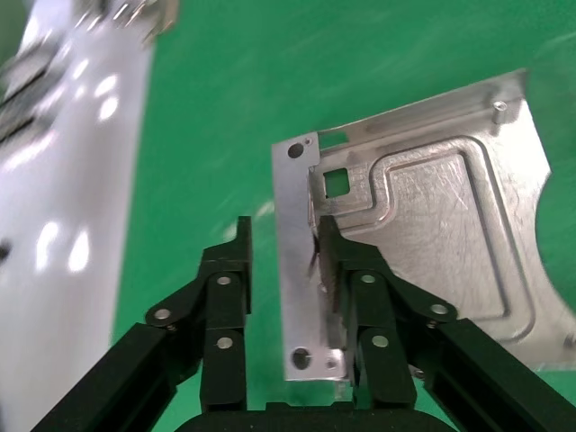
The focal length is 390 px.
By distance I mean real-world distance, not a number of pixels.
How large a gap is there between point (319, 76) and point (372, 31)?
1.73 inches

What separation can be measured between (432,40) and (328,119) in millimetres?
76

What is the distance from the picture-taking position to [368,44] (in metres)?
0.26

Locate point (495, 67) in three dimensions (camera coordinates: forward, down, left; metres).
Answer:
(0.220, -0.080, -0.112)

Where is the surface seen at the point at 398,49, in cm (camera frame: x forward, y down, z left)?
(25.0, -10.4, -6.8)

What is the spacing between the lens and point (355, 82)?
0.838ft

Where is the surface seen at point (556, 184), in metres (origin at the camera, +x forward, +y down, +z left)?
(0.186, -0.014, -0.122)

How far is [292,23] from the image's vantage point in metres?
0.29

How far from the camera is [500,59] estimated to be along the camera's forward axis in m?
0.22

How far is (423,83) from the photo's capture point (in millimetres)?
235

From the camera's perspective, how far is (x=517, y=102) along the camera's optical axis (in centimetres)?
20.1

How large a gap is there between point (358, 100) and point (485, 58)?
0.07 m

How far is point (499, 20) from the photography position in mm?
229

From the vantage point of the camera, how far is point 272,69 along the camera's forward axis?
0.954 ft

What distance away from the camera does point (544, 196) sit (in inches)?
7.26
